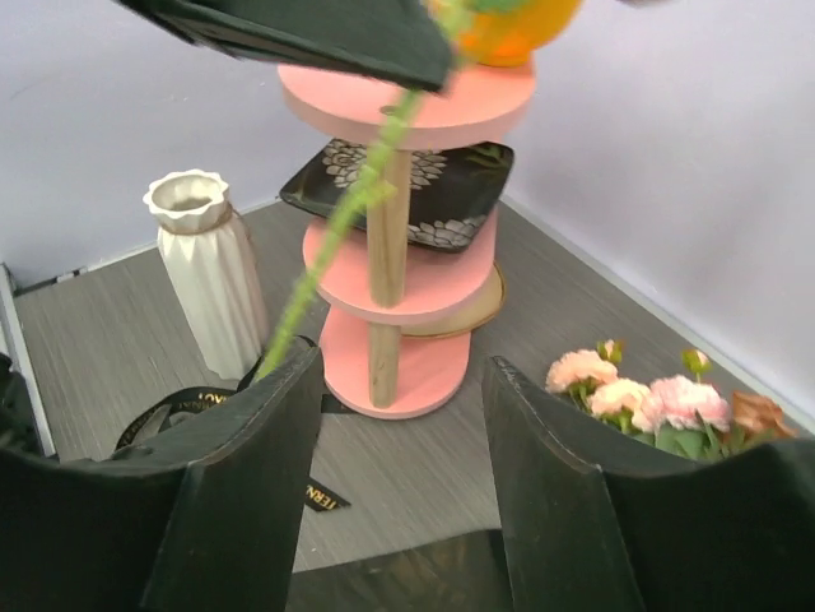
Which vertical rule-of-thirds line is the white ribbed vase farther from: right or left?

right

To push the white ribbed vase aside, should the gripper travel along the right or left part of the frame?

left

